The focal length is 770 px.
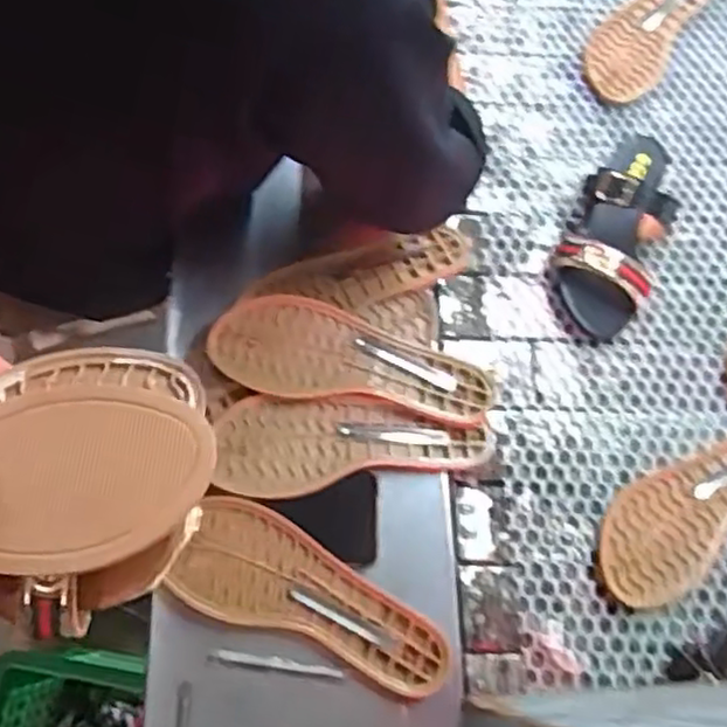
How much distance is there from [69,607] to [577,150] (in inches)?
26.28

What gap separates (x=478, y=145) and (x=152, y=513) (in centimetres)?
41.8

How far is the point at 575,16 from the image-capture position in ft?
2.890

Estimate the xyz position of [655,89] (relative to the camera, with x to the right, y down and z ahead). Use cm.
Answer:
(30.9, -29.6, 85.2)

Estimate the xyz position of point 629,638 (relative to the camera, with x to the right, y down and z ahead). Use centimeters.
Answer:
(20.8, 21.7, 67.7)

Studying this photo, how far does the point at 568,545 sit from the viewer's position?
0.694 m

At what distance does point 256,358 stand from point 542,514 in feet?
0.912

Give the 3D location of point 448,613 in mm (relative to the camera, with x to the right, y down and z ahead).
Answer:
(65, 200, 663)

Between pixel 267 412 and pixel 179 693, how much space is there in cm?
22.2

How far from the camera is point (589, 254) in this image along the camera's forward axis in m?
0.736

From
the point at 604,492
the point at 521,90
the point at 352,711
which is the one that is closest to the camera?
the point at 352,711

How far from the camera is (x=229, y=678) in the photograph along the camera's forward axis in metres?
0.601

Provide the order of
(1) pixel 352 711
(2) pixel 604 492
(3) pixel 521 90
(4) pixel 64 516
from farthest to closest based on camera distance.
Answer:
(3) pixel 521 90, (2) pixel 604 492, (1) pixel 352 711, (4) pixel 64 516

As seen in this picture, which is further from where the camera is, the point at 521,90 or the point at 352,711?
the point at 521,90

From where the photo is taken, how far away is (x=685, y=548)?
0.706 metres

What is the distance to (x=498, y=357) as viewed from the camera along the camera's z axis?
74.3 cm

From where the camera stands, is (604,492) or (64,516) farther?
(604,492)

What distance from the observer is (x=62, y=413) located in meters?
0.392

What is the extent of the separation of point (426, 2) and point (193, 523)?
324 millimetres

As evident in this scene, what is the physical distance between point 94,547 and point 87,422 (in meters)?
0.064

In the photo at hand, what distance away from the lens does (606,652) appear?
668 millimetres

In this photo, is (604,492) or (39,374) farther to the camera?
(604,492)

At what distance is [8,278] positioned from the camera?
81.5 cm
